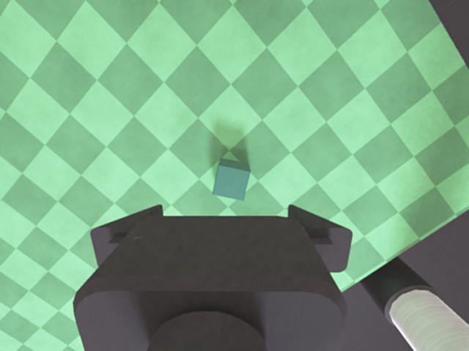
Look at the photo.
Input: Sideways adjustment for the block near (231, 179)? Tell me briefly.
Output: Best guess: 0.3 centimetres to the right.
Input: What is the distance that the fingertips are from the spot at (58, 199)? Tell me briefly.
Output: Close to 29.0 centimetres.
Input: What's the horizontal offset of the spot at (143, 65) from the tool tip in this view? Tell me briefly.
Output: Something like 10.6 centimetres to the left.
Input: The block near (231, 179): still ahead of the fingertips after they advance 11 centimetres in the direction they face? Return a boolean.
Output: false
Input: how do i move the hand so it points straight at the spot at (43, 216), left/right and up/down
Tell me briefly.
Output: 28.6 centimetres to the left and 7.4 centimetres down, roughly.
